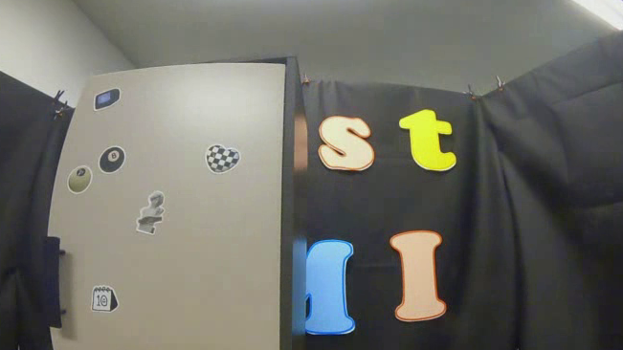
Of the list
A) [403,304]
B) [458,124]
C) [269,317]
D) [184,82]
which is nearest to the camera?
[269,317]

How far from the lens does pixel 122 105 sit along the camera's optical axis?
14.08 inches

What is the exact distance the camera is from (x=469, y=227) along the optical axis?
85.5 cm

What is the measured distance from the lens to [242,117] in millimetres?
332

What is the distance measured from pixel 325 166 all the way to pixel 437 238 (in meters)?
0.417

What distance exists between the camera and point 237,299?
0.869 ft

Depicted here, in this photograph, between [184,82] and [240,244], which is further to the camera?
[184,82]

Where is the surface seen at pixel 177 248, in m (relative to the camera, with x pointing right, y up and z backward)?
(-0.137, -0.080, -0.283)

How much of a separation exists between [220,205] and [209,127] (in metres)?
0.104

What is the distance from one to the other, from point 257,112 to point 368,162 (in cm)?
65.6

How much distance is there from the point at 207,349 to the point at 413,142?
916 mm

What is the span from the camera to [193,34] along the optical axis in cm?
204.4

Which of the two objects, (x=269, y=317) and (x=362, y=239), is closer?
(x=269, y=317)

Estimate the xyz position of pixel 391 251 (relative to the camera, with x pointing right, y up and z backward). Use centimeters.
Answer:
(23.3, -23.9, -83.0)

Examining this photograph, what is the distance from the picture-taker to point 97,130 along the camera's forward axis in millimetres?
346

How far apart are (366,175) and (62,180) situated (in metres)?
0.787

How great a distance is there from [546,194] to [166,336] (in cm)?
92.3

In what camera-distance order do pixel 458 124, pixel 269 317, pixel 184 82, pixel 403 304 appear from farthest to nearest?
1. pixel 458 124
2. pixel 403 304
3. pixel 184 82
4. pixel 269 317

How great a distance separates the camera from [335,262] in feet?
2.652

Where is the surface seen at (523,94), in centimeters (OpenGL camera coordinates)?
(68.9, 35.2, -80.9)

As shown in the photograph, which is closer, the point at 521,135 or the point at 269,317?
the point at 269,317

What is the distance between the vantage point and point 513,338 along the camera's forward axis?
0.620m

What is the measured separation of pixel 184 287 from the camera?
26.9 cm
